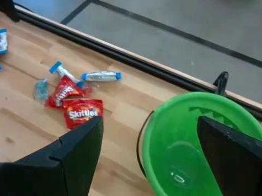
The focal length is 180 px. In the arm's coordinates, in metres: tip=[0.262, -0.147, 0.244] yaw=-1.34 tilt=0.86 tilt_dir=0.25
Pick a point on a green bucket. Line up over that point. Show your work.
Green bucket: at (200, 99)
Where the gripper would land: (149, 160)
Error right in the picture ≈ 0.078 m
Error up in the picture ≈ 0.087 m
Picture right, in the arm's axes = (cos(yaw), sin(yaw)) = (cos(-1.34), sin(-1.34)) = (0.229, -0.973)
Picture up, in the arm's axes = (-sin(yaw), cos(yaw)) = (0.973, 0.229)
Move = error right * picture right + error up * picture up = 0.078 * (0.229, -0.973) + 0.087 * (0.973, 0.229) = (0.103, -0.056) m
Goal = tip + move = (0.262, -0.147) + (0.103, -0.056) = (0.365, -0.203) m
Distance to move = sqrt(0.103^2 + (-0.056)^2) = 0.117 m
Already lined up (within 0.02 m)? 0.117 >= 0.02, so no
